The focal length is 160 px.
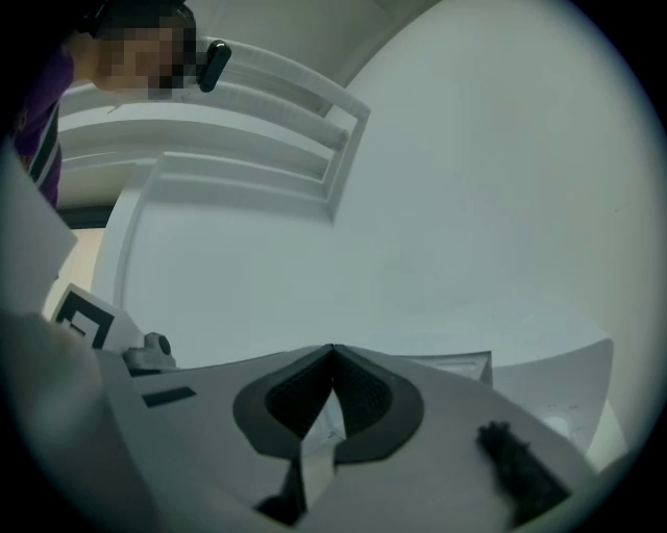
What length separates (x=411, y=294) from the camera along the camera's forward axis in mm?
489

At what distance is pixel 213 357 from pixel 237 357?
0.255ft

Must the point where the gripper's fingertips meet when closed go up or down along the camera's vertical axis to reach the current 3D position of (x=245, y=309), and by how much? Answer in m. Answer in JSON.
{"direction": "down", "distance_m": 0.093}

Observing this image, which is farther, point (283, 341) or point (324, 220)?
point (324, 220)

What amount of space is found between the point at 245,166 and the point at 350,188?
1.919 ft

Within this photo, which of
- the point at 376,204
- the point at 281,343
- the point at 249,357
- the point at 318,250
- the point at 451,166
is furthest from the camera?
the point at 318,250

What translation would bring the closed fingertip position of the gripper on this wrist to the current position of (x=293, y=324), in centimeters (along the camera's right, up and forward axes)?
(-15.4, -16.5, 47.2)

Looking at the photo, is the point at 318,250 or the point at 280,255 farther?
the point at 318,250

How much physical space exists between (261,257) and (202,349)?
1.278ft

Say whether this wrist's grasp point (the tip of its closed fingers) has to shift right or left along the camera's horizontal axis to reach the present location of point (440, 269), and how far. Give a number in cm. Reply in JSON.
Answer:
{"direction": "right", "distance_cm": 31.6}

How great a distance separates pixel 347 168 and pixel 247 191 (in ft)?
1.759

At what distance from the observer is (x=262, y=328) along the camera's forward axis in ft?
1.674

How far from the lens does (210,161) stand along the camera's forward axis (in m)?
0.579

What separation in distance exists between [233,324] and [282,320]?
0.577 ft

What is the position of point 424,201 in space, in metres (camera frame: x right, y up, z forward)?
(0.292, 0.218, 0.451)

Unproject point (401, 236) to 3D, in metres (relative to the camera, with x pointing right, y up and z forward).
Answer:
(0.235, 0.110, 0.526)

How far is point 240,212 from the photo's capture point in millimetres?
605

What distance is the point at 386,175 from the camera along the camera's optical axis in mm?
576

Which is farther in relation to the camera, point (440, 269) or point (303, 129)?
point (303, 129)

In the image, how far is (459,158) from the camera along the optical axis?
1.120ft

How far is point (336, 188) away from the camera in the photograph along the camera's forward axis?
867 millimetres

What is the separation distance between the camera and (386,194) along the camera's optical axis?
58.0 centimetres

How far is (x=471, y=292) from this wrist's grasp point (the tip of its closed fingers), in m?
0.431

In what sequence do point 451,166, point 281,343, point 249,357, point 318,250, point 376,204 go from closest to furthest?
1. point 451,166
2. point 249,357
3. point 281,343
4. point 376,204
5. point 318,250

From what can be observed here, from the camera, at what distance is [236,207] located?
23.61 inches

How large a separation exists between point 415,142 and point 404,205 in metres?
0.255

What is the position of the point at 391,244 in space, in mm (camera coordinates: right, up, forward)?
(209, 89, 562)
